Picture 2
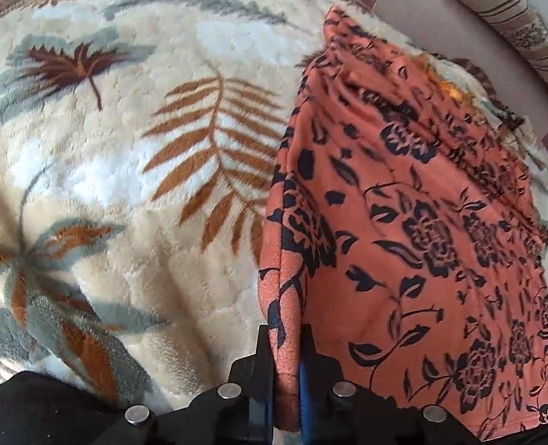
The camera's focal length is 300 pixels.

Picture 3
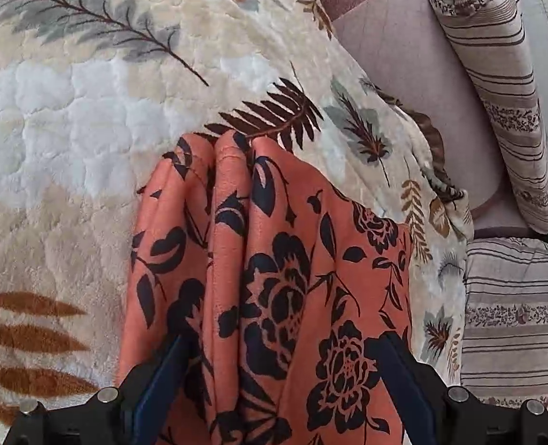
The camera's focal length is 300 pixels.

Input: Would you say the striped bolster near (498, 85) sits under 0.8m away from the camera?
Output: yep
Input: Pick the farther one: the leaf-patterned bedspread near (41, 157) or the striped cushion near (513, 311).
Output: I'd go with the striped cushion.
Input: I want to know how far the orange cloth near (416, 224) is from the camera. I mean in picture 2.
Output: Maybe 0.23m.
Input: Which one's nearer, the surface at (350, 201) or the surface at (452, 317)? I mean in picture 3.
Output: the surface at (350, 201)
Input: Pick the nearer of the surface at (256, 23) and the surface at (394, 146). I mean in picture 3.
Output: Should be the surface at (256, 23).
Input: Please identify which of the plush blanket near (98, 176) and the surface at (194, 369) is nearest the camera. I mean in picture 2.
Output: The surface at (194, 369) is nearer.
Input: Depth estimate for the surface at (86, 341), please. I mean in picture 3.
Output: About 0.10m from the camera.
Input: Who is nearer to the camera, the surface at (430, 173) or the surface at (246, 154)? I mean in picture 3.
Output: The surface at (246, 154) is in front.
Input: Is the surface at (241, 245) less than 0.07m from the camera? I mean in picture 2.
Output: nope
